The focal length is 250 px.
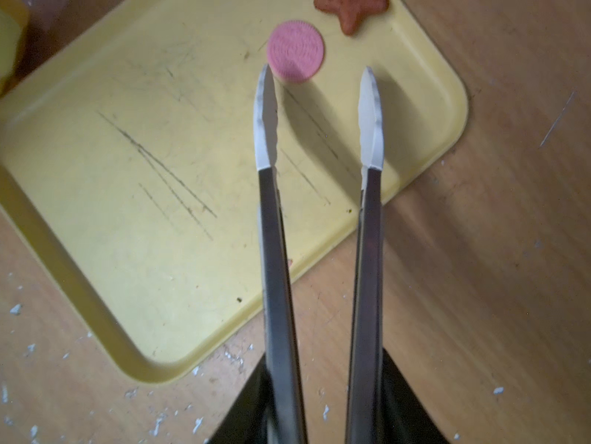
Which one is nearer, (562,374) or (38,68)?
(562,374)

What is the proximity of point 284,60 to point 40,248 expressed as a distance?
0.706 ft

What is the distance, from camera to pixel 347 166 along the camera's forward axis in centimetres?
18.3

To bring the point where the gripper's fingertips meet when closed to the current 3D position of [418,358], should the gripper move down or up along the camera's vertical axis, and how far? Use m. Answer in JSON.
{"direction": "down", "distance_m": 0.045}

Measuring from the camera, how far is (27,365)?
0.20 metres

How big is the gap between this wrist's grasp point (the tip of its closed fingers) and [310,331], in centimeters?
9.3

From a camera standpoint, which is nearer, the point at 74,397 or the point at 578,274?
the point at 578,274

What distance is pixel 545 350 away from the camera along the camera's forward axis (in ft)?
0.56

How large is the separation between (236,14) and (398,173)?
0.544 ft

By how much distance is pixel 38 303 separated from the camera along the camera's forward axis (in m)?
0.20

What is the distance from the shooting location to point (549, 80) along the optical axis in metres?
0.17

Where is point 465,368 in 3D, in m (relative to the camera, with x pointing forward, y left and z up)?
(0.174, -0.127, -0.102)

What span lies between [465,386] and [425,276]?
3.19 inches

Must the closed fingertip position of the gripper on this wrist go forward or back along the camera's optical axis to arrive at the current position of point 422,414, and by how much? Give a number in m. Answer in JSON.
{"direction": "back", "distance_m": 0.032}

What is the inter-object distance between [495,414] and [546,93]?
231mm

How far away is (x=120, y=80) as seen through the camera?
19.7cm

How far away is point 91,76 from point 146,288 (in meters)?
0.15

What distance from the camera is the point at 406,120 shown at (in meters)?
0.18

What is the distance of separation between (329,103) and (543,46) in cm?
17.4

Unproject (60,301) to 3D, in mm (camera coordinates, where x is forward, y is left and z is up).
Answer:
(200, 172, -54)

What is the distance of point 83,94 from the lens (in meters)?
0.20

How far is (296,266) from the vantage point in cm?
18.4

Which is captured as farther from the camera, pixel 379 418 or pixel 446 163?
pixel 446 163

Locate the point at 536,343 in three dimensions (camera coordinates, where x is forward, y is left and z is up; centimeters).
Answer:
(17.0, -18.1, -8.5)

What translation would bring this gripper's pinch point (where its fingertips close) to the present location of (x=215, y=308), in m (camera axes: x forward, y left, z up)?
(0.093, 0.067, -0.009)
